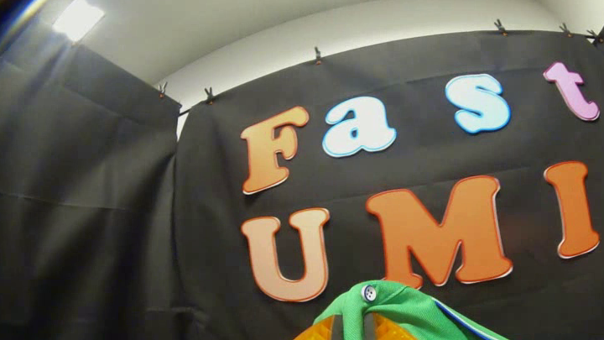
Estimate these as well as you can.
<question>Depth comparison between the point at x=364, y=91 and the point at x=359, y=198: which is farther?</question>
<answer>the point at x=364, y=91</answer>
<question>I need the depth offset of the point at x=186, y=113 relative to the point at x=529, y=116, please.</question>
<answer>29.4 inches</answer>
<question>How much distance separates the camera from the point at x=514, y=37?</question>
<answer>30.9 inches</answer>
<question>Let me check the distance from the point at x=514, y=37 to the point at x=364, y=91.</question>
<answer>29.8 inches</answer>
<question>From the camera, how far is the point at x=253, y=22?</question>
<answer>75.4 inches</answer>
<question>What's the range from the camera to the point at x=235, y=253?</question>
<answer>36.7 inches</answer>
